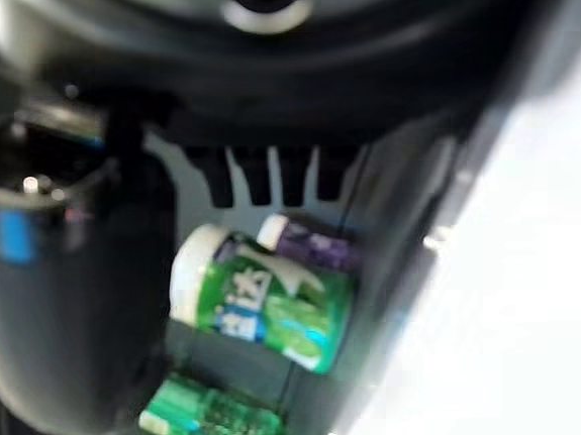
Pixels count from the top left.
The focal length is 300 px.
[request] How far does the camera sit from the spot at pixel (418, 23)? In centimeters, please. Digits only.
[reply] 4.9
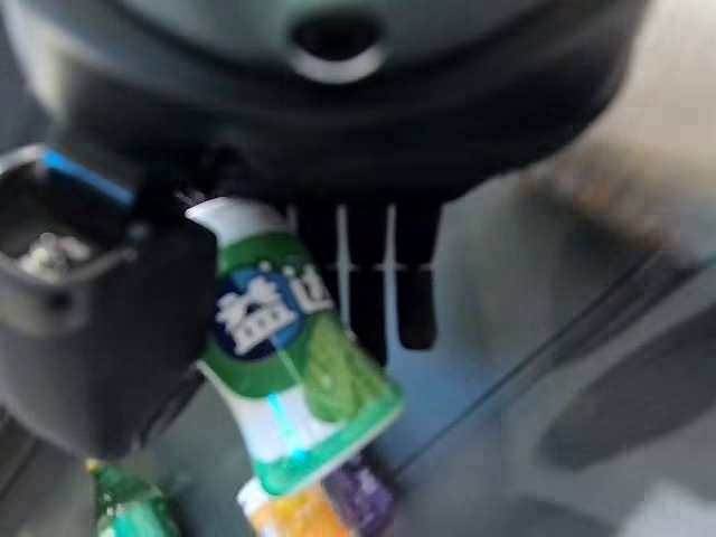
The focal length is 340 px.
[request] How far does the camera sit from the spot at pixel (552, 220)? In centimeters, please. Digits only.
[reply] 17.7
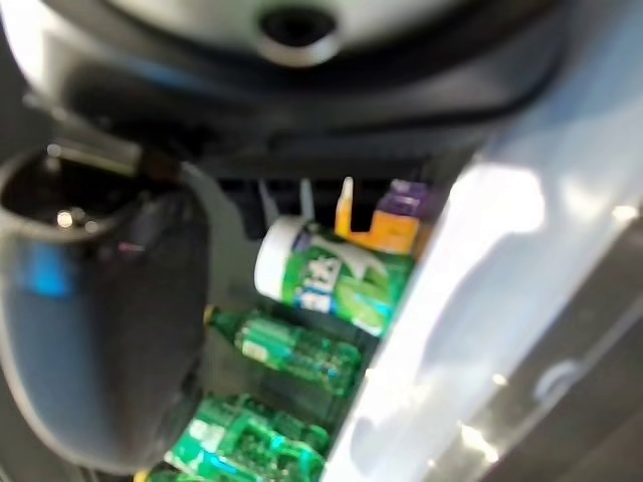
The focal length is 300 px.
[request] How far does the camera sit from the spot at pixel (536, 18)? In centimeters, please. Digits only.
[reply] 4.4
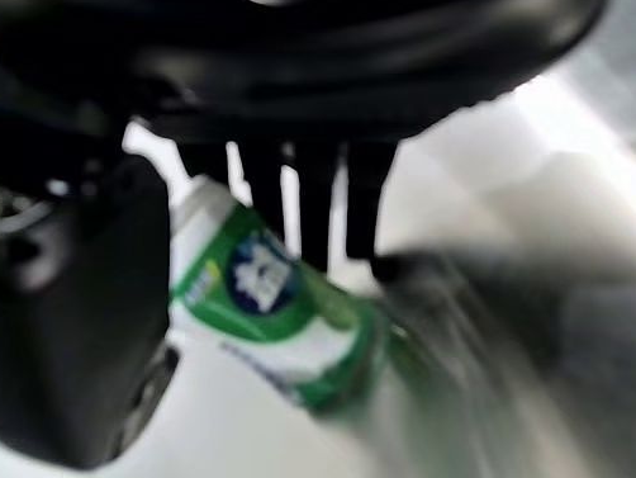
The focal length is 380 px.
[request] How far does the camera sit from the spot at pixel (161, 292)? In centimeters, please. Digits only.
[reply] 7.8
